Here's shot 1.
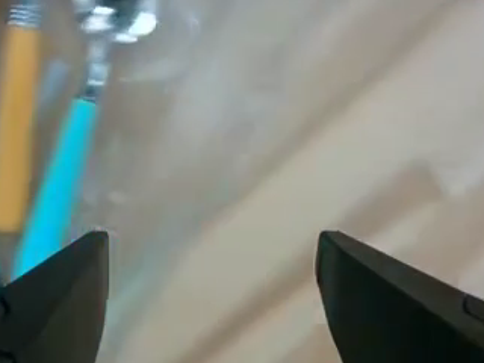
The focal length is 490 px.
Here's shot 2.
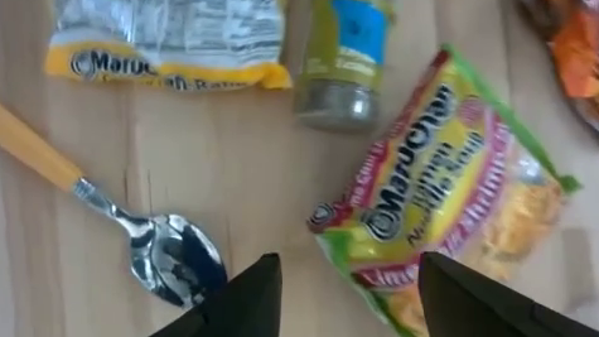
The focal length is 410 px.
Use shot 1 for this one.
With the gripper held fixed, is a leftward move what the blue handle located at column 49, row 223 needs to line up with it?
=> nope
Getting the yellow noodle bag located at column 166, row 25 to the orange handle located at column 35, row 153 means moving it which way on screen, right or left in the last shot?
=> left
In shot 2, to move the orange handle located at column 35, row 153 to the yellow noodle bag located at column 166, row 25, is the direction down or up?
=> up
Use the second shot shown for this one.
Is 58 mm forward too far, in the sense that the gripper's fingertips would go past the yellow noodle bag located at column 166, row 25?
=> nope
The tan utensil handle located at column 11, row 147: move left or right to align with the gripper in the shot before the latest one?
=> right
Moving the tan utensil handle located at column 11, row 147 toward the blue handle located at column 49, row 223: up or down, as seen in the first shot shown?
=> down
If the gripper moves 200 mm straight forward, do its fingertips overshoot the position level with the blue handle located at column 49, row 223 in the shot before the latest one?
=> yep
